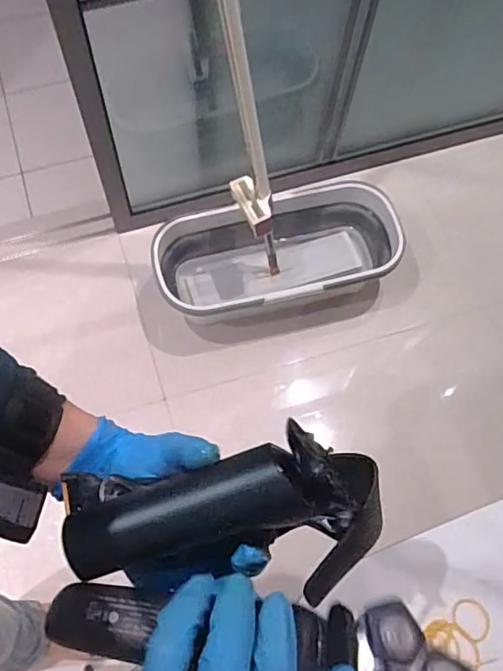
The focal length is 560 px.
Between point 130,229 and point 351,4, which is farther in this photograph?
point 130,229

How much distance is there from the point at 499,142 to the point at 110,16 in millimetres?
1146

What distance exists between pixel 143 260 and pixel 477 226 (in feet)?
3.30

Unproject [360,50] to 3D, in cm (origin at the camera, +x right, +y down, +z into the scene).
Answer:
(25.4, -66.9, 139.8)

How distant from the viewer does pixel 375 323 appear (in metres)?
1.40

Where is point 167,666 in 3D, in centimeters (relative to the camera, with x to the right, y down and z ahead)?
(-3.6, 14.3, 23.1)

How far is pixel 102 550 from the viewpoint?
292 millimetres

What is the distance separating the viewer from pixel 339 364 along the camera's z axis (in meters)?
1.37

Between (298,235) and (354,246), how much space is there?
5.91 inches

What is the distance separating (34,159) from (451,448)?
4.542 ft

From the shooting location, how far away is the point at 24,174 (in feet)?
5.36

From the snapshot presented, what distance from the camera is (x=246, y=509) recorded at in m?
0.29

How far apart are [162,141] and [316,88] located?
420 mm

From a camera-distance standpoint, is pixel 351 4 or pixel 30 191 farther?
pixel 30 191

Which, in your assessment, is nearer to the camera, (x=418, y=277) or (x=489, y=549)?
(x=489, y=549)

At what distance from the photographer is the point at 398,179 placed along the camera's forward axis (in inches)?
67.02

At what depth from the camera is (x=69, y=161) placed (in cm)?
157.8

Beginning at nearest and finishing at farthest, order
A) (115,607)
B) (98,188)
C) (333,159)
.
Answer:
(115,607)
(98,188)
(333,159)

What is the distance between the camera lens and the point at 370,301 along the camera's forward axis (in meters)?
1.42

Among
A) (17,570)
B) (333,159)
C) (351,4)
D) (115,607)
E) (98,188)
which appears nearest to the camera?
(115,607)

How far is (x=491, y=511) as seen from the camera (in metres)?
0.49

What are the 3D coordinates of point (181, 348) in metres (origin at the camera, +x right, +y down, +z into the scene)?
(-0.176, 0.034, 1.393)

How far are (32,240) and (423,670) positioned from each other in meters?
1.49
